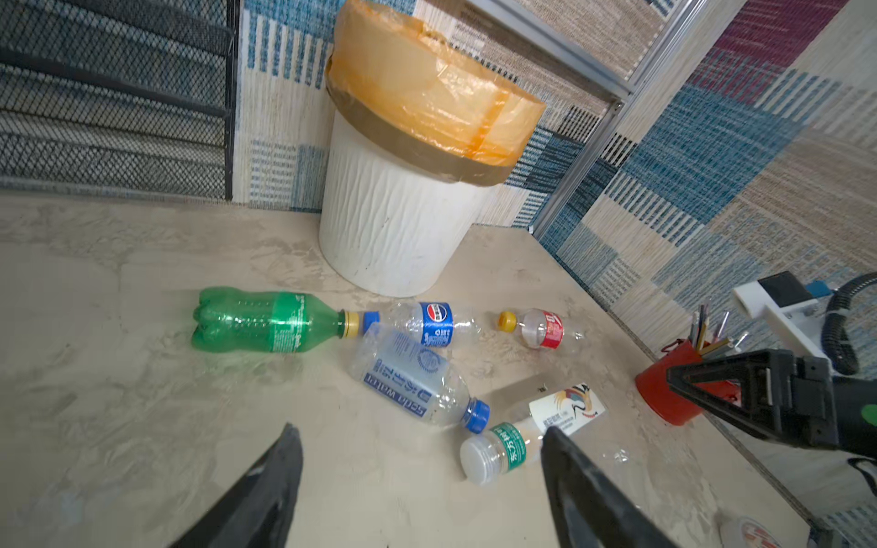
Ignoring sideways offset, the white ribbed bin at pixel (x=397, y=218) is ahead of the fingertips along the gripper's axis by 30.3 centimeters.
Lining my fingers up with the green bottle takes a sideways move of 14.5 centimeters to the left.
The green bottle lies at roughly 30.6 centimeters from the camera.
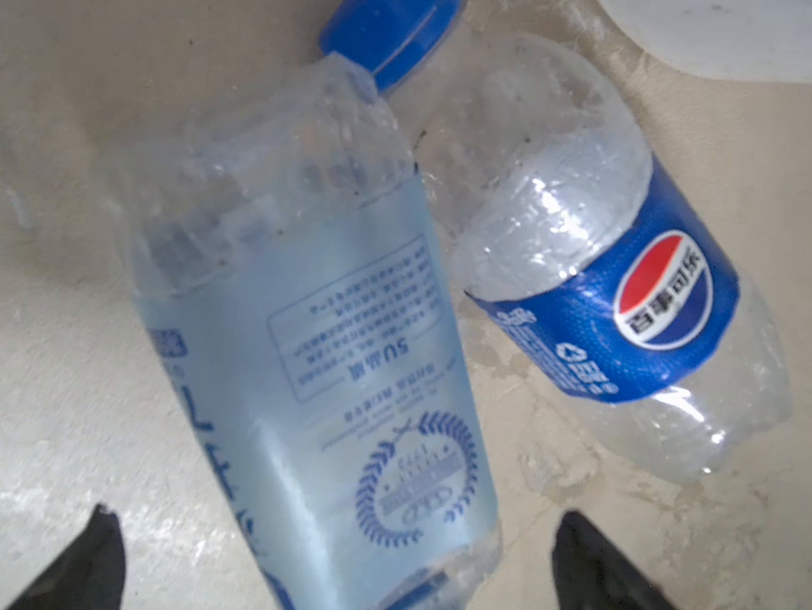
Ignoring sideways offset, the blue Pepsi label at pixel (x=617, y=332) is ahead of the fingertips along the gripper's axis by 3.8 centimeters.
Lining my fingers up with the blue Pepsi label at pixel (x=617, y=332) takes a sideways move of 6.5 centimeters to the right.
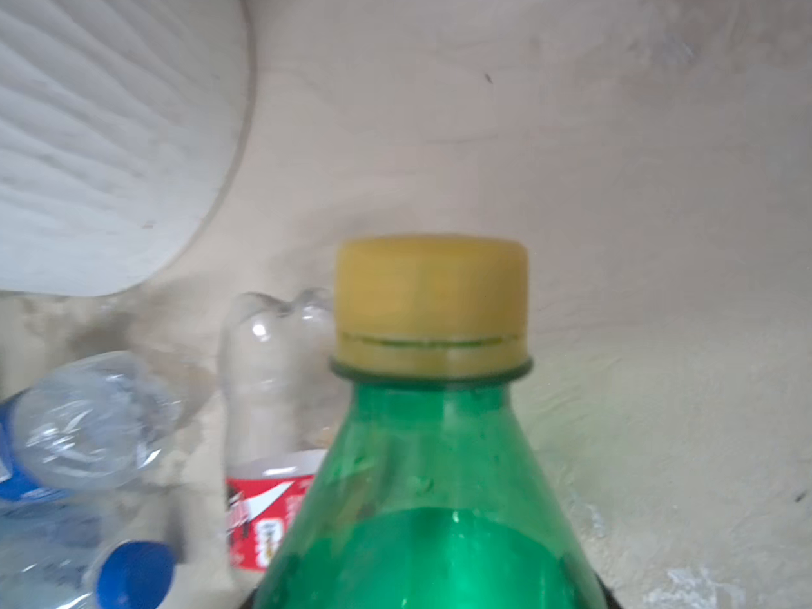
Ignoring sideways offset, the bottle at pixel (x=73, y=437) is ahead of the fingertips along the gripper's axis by 9.0 centimeters.
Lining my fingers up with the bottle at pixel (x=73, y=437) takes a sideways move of 15.1 centimeters to the left.
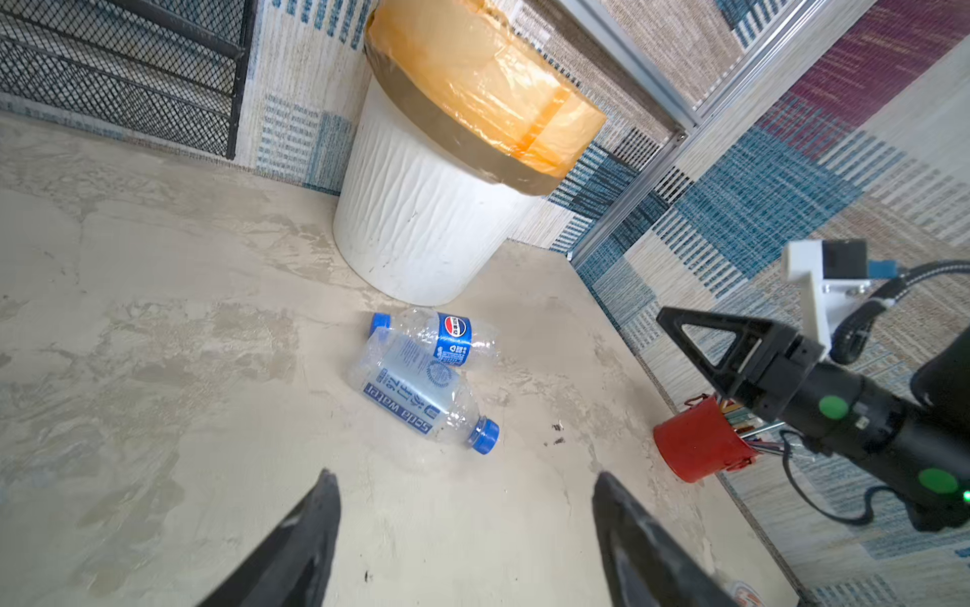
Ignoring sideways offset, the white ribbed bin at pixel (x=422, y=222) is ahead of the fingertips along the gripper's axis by 31.0 centimeters.
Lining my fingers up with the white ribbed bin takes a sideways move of 4.4 centimeters to the left.
